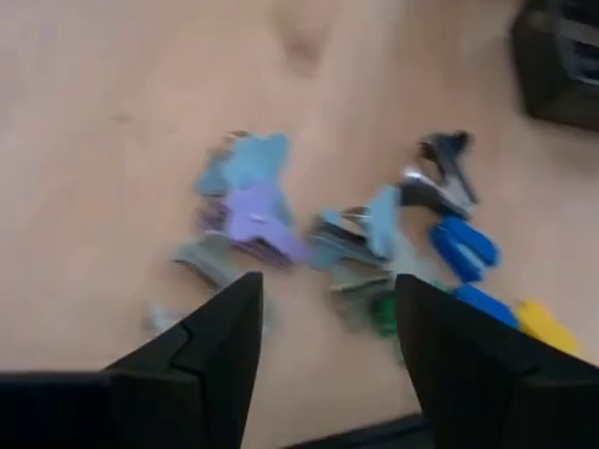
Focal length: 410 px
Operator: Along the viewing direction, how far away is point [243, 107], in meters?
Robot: ~0.240m
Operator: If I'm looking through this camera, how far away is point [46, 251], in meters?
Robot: ~0.183m
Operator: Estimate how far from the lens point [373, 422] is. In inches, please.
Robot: ~7.7in
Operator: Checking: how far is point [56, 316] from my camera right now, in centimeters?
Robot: ~17.4cm
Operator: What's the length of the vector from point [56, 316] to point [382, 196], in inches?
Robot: ~6.1in
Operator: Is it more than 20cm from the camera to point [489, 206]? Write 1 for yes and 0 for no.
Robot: 1
